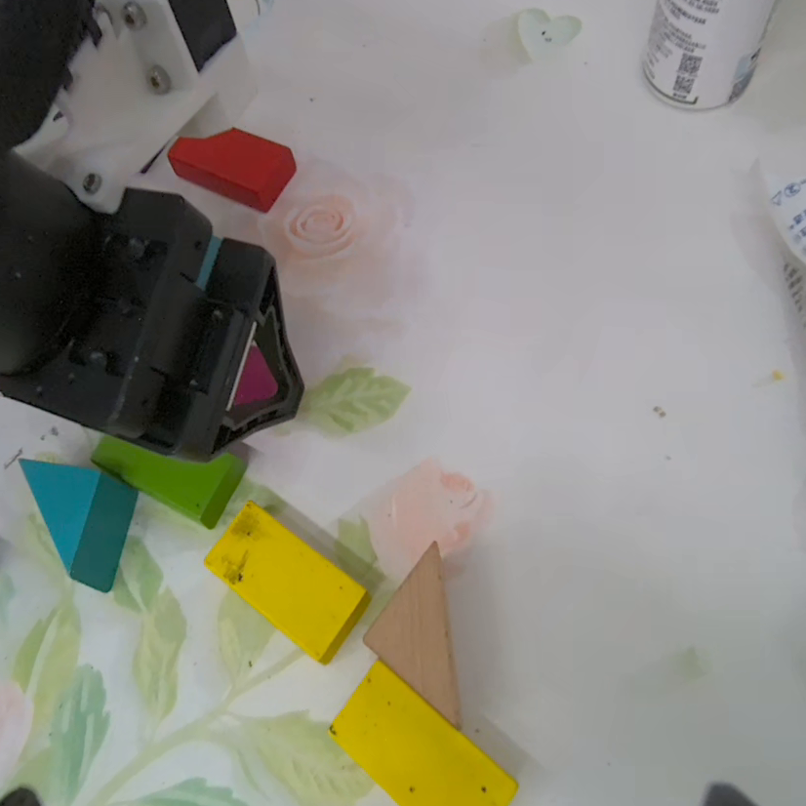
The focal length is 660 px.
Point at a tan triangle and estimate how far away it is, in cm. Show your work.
Position in the image: (418, 630)
Edges: (365, 644), (451, 633)
Size in pixels = sqrt((451 - 365)**2 + (644 - 633)**2) = 87 px
Real size ~ 2.9 cm
Distance from the camera = focal length * real size / size in pixels = 660 * 2.9 / 87 = 22.0 cm
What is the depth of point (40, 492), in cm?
25.8
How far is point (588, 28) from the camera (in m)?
0.34
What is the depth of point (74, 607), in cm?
27.1
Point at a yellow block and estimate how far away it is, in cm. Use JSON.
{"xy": [421, 762], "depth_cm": 21.7}
